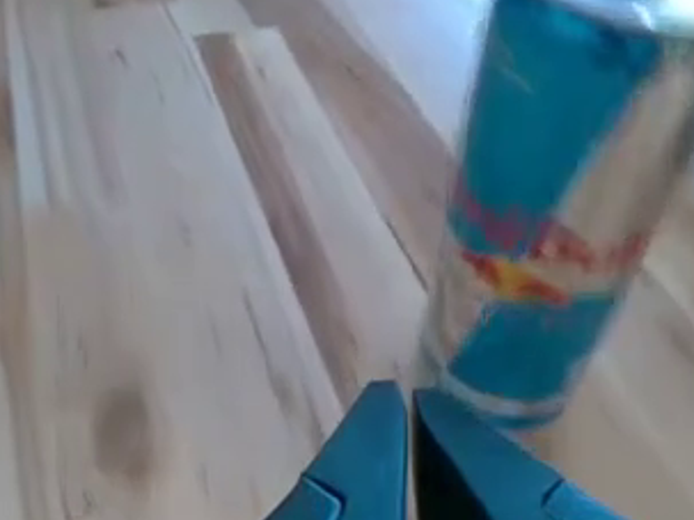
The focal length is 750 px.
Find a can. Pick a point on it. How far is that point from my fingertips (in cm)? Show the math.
Where the fingertips would meet: at (425, 415), depth ≈ 10.9 cm
Can: at (621, 1), depth ≈ 13.8 cm
Forward = object depth - fingertip depth = 13.8 - 10.9 = 2.9 cm
Right of the fingertips ≈ 4.0 cm
Down from the fingertips ≈ -7.2 cm
Straight-line distance = √(forward² + right² + down²) = √(2.9² + 4.0² + (-7.2)²) = 8.7 cm
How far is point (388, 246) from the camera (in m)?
0.28
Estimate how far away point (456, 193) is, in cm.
18.6
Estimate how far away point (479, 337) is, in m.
0.20
